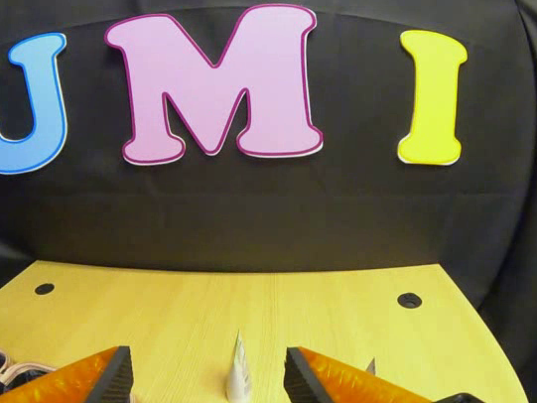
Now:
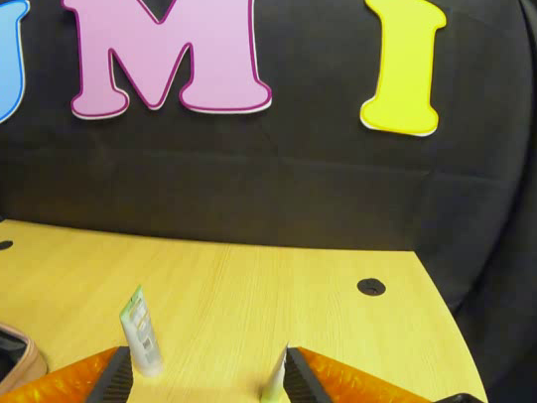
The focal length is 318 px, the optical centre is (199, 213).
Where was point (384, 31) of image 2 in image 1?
[417, 70]
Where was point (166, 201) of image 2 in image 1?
[219, 239]
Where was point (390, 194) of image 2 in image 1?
[419, 217]
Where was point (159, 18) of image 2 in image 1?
[214, 61]
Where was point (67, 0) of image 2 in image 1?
[112, 37]
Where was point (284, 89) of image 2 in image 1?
[332, 132]
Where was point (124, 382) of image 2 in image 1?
on the gripper
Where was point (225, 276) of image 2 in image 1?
[283, 305]
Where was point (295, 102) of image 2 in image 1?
[341, 143]
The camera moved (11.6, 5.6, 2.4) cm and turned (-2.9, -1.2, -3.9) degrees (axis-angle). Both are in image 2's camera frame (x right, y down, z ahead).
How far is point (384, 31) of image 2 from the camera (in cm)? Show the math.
In image 1: (417, 70)
Lens distortion: too large to triangulate
Depth by eye ≈ 37.5 cm
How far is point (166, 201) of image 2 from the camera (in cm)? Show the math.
In image 1: (219, 239)
Lens distortion: small
Corrected for the turn = (219, 239) rotated by (2.9, 1.2, 3.9) degrees = (224, 224)
Disparity in x = 224 - 166 = 58 px
Pixels from centre = 224 - 199 = 25 px
Depth = (focal length * move right - pixels from centre * move ahead) / disparity = (318 * 11.6 - 25 * 2.4) / 58 = (3688.8 - 60) / 58 = 3628.8 / 58 = 62.6 cm
